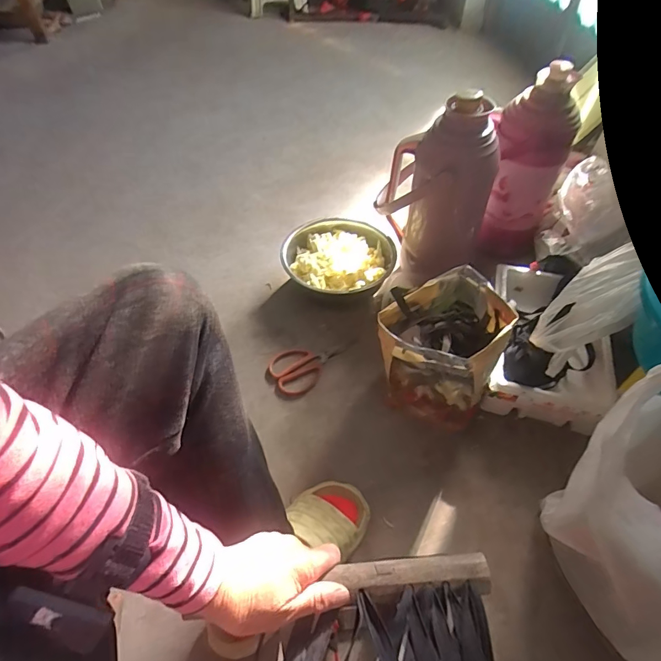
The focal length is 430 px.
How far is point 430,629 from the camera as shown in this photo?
0.360 m

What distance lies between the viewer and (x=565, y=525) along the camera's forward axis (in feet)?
1.895

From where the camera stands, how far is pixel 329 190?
1.161 m

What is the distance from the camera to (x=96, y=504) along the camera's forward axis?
27.4cm

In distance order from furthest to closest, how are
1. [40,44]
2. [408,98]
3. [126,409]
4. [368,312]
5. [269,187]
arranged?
[40,44] → [408,98] → [269,187] → [368,312] → [126,409]

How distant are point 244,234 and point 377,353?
0.490 metres

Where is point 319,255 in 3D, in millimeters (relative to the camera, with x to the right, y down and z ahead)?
(-23, -161, 916)

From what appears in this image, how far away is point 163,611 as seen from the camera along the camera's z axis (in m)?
0.591

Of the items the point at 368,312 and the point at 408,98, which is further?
the point at 408,98

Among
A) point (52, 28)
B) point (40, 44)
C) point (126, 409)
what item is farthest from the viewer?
point (52, 28)

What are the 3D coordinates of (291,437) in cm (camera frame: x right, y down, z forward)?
(-7.0, 18.8, 75.3)

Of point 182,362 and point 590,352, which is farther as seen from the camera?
point 590,352

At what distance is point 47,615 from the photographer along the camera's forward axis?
0.923ft

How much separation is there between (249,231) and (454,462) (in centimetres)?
73.1

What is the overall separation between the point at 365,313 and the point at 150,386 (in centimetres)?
57.4

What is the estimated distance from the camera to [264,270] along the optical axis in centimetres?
97.3

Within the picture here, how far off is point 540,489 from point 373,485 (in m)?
0.270

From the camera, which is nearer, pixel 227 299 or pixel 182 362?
pixel 182 362

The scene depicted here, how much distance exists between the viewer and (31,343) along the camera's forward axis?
34.5 centimetres

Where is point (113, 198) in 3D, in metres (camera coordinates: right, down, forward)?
(-0.562, -0.341, 1.103)

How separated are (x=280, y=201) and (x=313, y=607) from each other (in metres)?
1.005

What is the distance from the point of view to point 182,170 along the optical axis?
1.218m

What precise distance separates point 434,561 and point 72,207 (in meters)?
1.237
